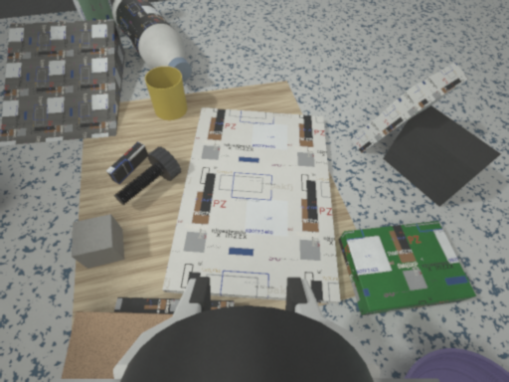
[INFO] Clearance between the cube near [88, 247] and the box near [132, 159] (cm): 5.7 centimetres
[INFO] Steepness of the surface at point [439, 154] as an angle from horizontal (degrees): 90°
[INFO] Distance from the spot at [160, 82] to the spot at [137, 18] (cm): 10.9 centimetres
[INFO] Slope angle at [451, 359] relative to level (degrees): 61°
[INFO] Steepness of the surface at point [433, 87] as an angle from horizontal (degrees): 18°
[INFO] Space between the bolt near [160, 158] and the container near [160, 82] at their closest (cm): 6.9 centimetres
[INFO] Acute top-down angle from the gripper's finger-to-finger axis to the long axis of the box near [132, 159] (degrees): 60°
